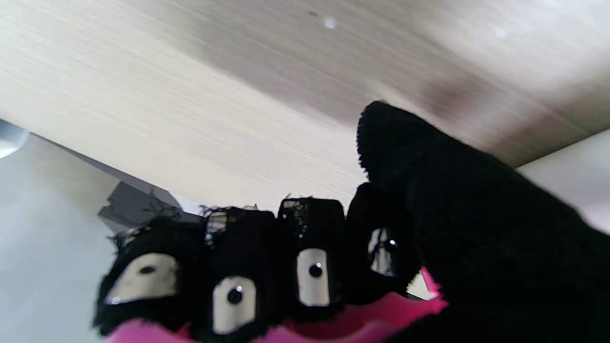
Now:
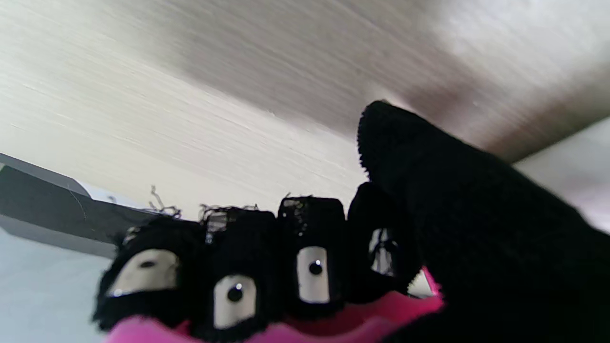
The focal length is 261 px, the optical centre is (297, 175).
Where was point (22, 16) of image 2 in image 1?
[241, 99]
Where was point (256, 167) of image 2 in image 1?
hidden
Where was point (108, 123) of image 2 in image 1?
[256, 166]
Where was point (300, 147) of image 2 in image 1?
hidden
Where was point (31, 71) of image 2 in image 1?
[215, 129]
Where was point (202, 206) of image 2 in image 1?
hidden
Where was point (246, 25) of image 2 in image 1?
[448, 121]
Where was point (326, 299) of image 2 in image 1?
moved
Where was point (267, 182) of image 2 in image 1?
hidden
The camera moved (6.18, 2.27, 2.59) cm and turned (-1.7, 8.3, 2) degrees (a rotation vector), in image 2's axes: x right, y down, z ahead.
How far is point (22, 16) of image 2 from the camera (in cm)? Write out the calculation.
Match in image 1: (241, 99)
Lens distortion: too large to triangulate
Estimated depth ≈ 10.3 cm
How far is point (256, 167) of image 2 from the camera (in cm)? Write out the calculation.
Match in image 1: hidden, so can't triangulate
Estimated depth ≈ 17.6 cm
